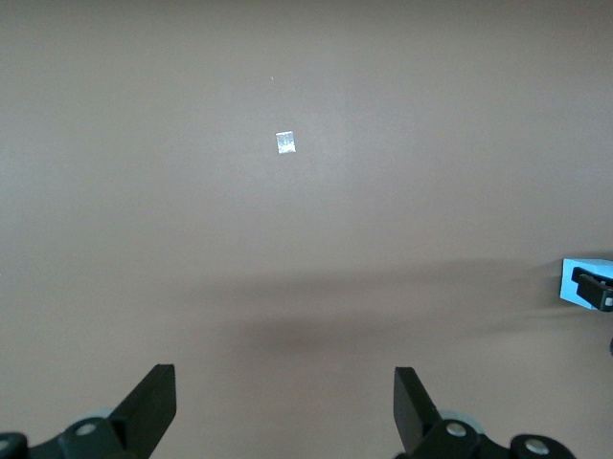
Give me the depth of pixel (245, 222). Along the camera's viewing axis, pixel (245, 222) is 548 millimeters out.
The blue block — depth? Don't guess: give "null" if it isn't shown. The blue block appears at a camera distance of 541 millimeters.
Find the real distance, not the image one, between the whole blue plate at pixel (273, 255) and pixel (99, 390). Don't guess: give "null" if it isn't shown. null
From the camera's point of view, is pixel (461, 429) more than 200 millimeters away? No
